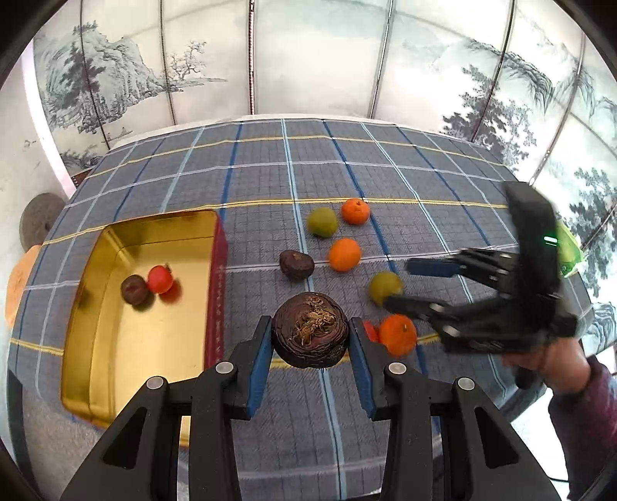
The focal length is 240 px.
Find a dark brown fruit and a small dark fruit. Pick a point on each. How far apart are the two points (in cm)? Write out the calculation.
Dark brown fruit: at (311, 334), depth ~ 10.7 cm
Small dark fruit: at (134, 290), depth ~ 20.9 cm
Gap in the image plane ~ 19.4 cm
Depth gap = 20.9 - 10.7 = 10.2 cm
Straight-line distance = sqrt(gap in the image plane**2 + depth gap**2) = sqrt(19.4**2 + 10.2**2) = 21.9 cm
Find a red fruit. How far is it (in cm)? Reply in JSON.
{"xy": [160, 279], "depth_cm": 21.7}
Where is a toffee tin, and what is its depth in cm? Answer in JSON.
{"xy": [116, 347], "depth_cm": 18.7}
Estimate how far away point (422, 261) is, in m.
0.228
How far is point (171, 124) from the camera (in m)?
0.924
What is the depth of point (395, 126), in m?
0.566
